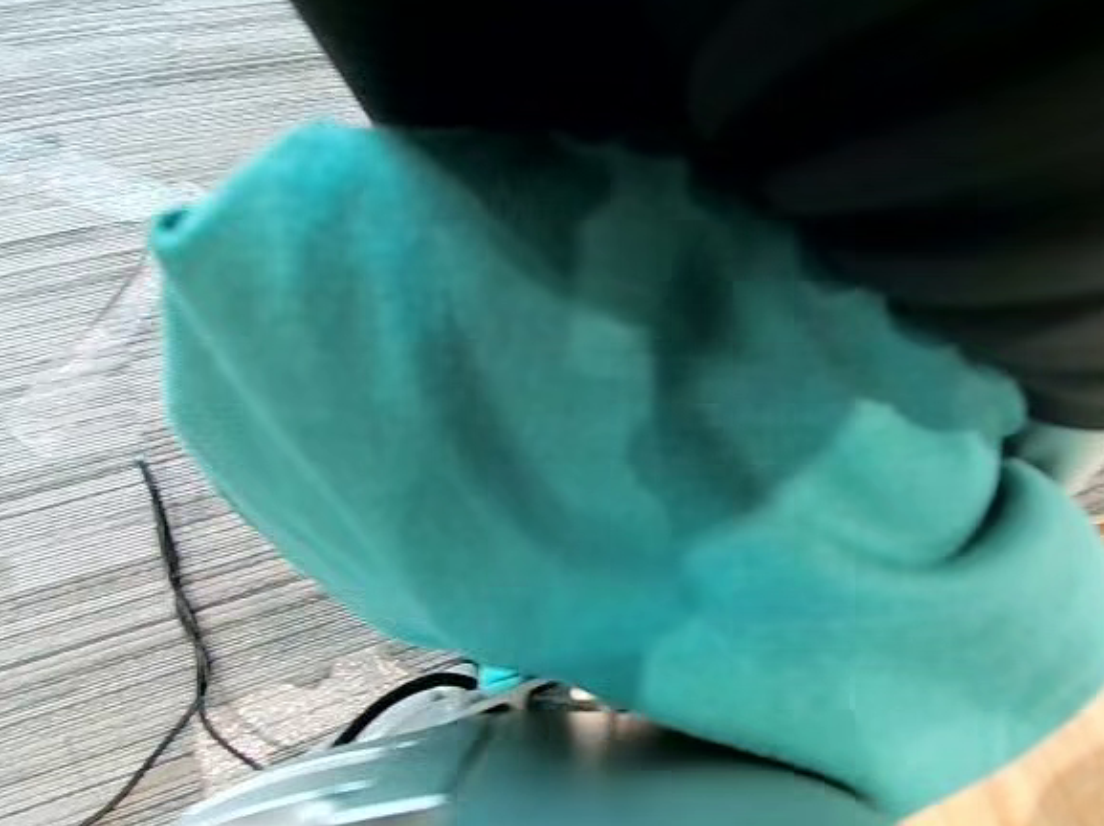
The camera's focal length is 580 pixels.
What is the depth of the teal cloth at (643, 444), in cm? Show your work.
Real size ≈ 7.1 cm
Edge pixels: (560, 677), (729, 203)
Size in the image = √((729 − 560)² + (677 − 203)²) = 503 px
Depth = focal length × real size / size in the image = 580 × 7.1 / 503 = 8.2 cm
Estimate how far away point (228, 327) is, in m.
0.076
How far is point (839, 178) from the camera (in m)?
0.067
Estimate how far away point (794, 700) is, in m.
0.083
